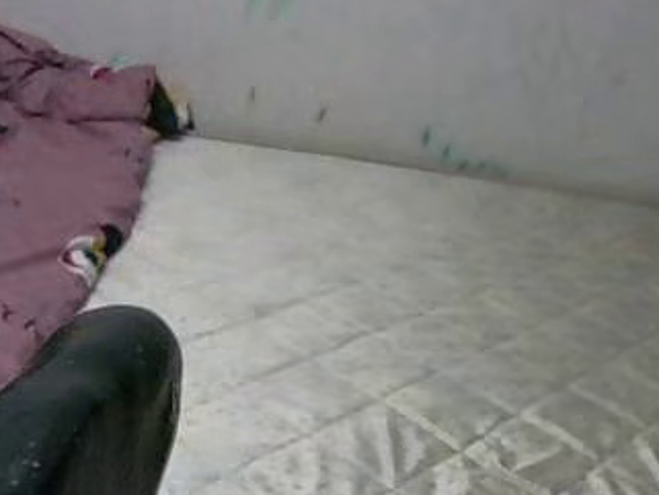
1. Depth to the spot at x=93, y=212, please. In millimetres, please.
998 millimetres from the camera.
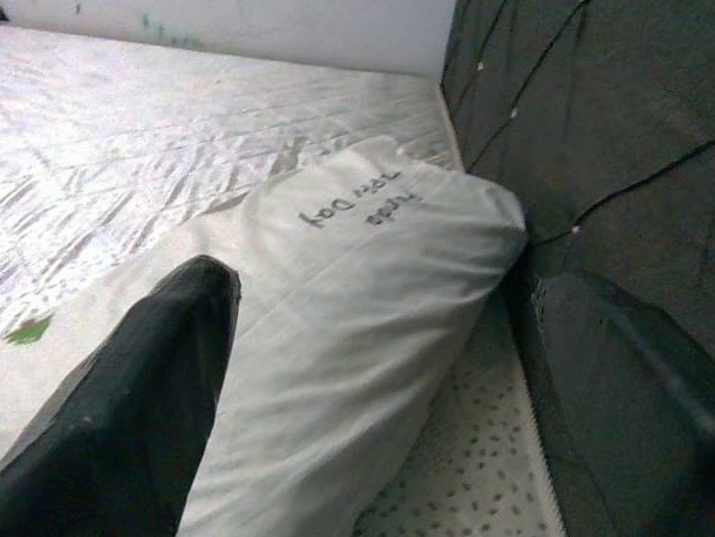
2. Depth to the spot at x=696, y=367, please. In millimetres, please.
66 millimetres from the camera.
